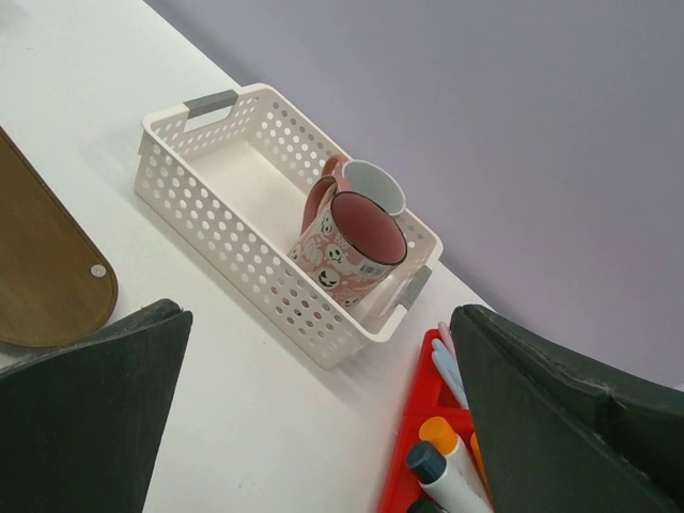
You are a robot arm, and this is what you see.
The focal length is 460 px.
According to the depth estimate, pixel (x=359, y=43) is 0.606 m from the camera.
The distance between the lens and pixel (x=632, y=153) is 0.530 m.
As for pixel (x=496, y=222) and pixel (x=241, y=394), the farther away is pixel (x=496, y=222).
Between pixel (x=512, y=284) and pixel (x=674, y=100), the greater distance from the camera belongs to pixel (x=512, y=284).
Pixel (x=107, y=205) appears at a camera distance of 0.429 m.
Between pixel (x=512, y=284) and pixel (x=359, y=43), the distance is 0.396 m.
